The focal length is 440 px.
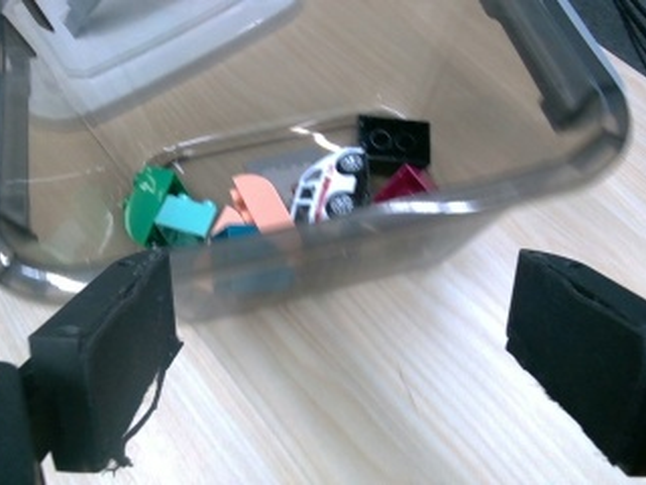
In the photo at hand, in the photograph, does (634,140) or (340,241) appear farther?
(634,140)

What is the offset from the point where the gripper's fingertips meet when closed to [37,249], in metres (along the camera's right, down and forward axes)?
(-0.106, -0.004, 0.039)

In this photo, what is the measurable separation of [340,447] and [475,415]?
7.7 cm

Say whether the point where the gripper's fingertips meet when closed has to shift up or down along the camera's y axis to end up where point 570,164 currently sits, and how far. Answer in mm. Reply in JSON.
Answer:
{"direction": "up", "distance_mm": 34}

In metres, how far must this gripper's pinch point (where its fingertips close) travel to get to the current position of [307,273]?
0.117

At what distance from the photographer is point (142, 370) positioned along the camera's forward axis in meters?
0.080

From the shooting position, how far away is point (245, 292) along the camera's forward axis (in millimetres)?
228

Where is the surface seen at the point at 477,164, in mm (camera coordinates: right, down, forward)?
(90, -46, 262)

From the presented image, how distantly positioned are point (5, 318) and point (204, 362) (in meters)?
0.124

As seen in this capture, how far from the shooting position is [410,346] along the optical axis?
0.258m

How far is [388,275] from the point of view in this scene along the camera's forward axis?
0.892 feet

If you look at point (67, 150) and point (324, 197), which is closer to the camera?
point (67, 150)

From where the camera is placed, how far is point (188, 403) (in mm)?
239

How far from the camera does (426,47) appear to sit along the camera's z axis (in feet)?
0.896

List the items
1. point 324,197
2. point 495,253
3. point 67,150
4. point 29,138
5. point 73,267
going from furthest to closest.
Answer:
point 495,253, point 324,197, point 67,150, point 29,138, point 73,267

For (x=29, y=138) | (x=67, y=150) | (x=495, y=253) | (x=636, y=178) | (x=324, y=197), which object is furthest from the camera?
(x=636, y=178)

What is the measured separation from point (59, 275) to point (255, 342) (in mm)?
137

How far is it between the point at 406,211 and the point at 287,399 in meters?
0.145

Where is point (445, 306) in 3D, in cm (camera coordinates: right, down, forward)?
(7.3, 3.8, 26.8)

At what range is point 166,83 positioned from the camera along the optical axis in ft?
1.043

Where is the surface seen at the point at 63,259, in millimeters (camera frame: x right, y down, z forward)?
(-104, 7, 171)

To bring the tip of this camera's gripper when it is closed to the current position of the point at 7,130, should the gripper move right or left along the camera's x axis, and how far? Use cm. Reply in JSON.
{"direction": "left", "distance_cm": 12.4}

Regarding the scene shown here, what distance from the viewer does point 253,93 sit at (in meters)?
0.323

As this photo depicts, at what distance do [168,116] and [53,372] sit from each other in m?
0.283

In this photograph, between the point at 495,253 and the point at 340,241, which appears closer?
the point at 340,241

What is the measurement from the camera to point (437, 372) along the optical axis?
0.253m

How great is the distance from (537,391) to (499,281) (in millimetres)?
65
